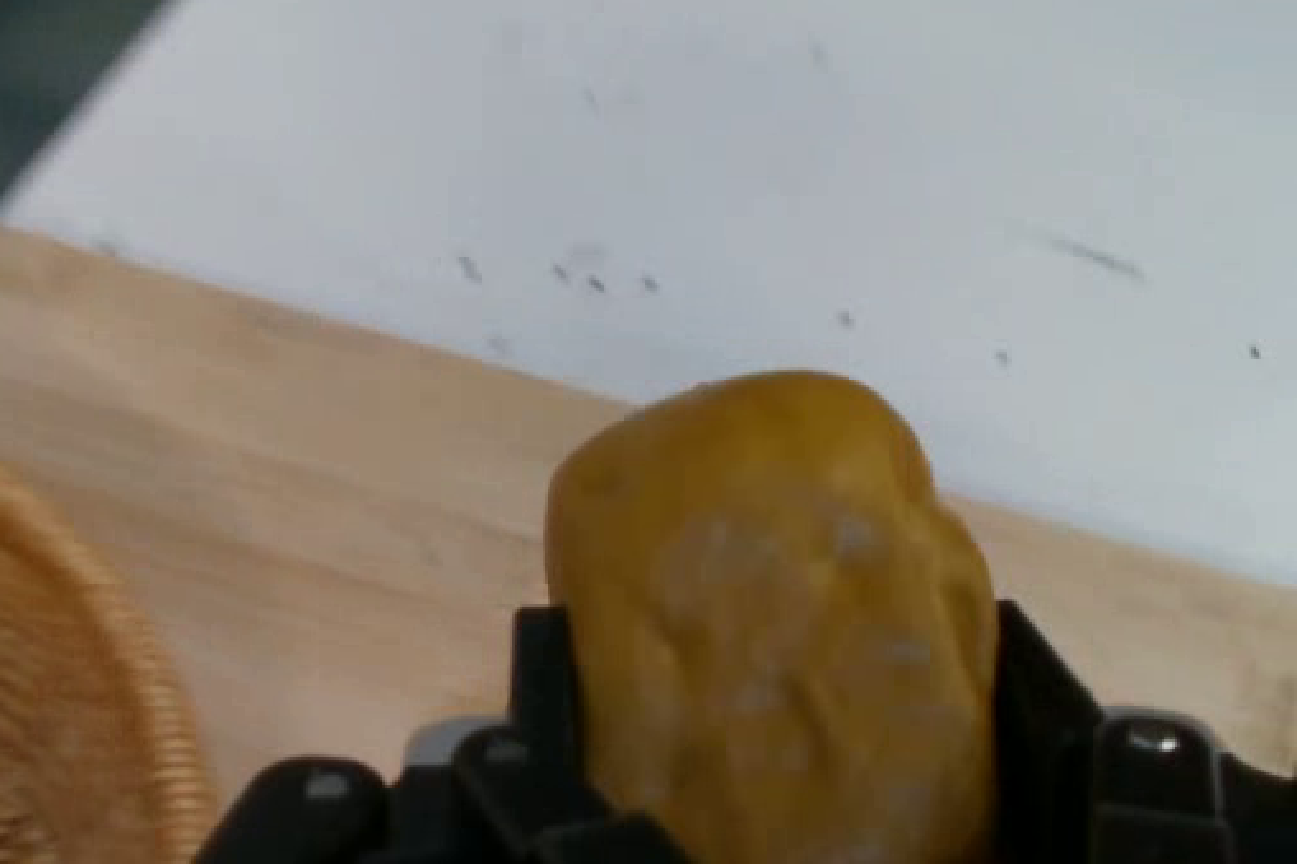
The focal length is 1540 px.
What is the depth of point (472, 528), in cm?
39.1
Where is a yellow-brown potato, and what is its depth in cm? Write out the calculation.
Position in the image: (773, 587)
Edge pixels: (579, 671), (996, 634)
Span in pixels = sqrt((996 - 579)^2 + (671 - 634)^2) = 419 px
Physical span ≈ 4.4 cm
Depth = focal length * physical span / span in pixels = 1540 * 4.4 / 419 = 16.2 cm
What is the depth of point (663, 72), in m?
0.483
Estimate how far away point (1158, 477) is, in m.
0.405
